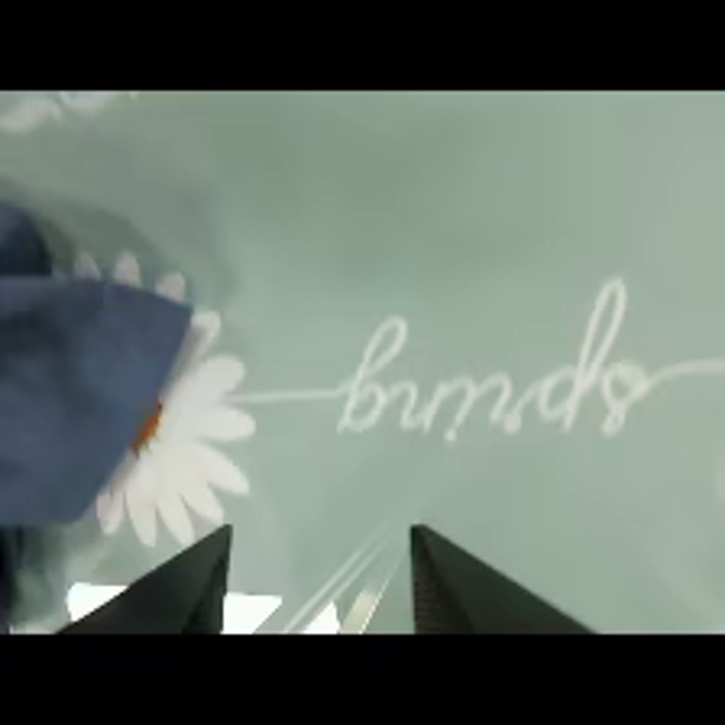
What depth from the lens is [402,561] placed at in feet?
0.89

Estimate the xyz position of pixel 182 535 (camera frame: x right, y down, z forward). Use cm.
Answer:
(-5.6, 5.7, 31.6)

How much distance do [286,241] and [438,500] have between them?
10.3cm

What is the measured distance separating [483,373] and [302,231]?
0.08 metres

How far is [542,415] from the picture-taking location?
0.761ft

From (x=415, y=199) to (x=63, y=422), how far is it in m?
0.17

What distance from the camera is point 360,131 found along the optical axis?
22.9 centimetres

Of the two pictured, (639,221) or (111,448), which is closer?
(639,221)

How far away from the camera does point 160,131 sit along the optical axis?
263 mm

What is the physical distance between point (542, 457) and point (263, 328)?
0.348ft

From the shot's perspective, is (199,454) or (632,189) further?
(199,454)

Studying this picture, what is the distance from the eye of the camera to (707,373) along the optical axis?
0.681ft

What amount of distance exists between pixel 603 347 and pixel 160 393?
0.17 m

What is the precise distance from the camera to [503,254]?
0.731 feet

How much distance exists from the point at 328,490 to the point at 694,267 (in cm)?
14.1

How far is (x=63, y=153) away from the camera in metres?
0.28

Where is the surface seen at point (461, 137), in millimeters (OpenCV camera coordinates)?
(43, -78, 218)

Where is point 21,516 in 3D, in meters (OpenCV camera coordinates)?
(-0.124, 0.048, 0.313)

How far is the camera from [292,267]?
0.838 ft

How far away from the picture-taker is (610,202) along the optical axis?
204 millimetres
